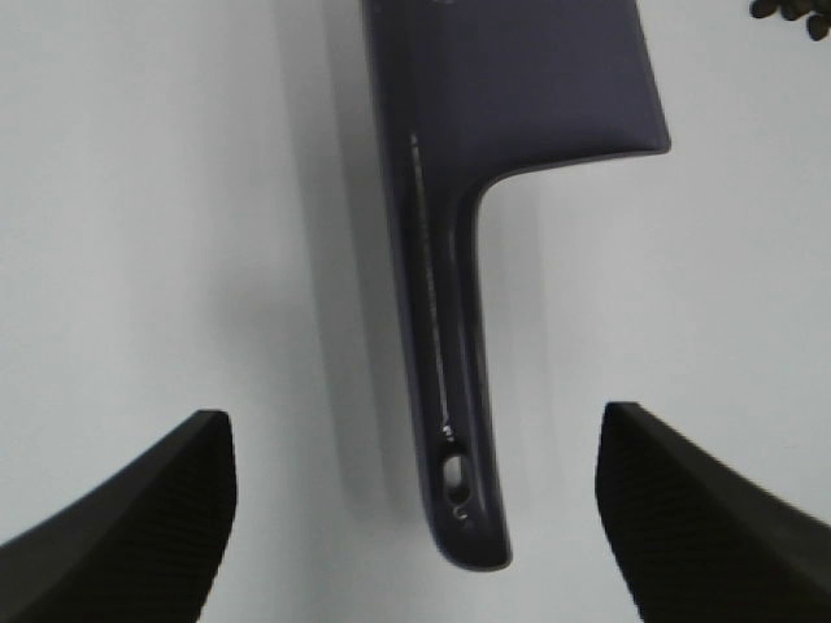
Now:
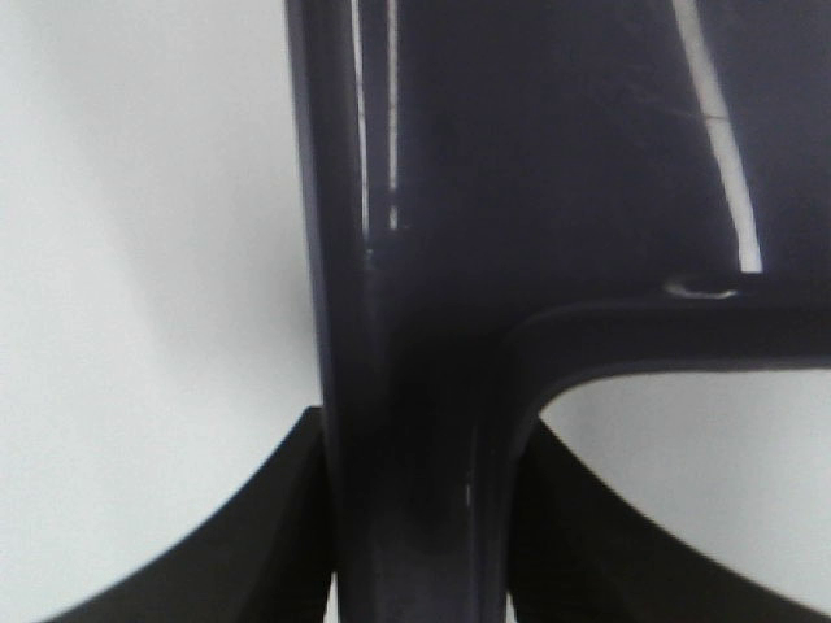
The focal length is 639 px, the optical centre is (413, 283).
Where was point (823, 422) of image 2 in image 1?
[536, 342]
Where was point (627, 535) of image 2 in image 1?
on the gripper
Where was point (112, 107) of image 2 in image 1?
[151, 72]
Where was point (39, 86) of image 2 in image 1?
[103, 47]
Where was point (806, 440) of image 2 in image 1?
[527, 353]
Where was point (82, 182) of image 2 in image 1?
[112, 114]
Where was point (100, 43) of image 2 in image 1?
[156, 33]
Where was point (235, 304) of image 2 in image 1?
[199, 217]
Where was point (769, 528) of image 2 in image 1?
[504, 409]
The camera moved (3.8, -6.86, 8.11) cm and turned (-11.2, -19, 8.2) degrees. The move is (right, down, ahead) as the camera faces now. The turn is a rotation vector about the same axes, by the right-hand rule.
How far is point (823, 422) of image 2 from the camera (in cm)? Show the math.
Match in image 1: (536, 342)
Lens distortion: small
Without the rotation = (536, 342) rotated by (11.2, 19, -8.2) degrees = (780, 178)
Shift in y = 178 - 422 = -244 px
Pixels from centre = 178 - 283 = -105 px
Depth = (focal length * move down - pixels from centre * move ahead) / shift = (639 * (-6.86) - (-105) * 8.11) / (-244) = (-4383.54 - (-851.55)) / (-244) = -3531.99 / (-244) = 14.5 cm
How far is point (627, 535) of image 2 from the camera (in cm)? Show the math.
Match in image 1: it moves with the camera, so can't triangulate
Estimated depth ~ 7.7 cm
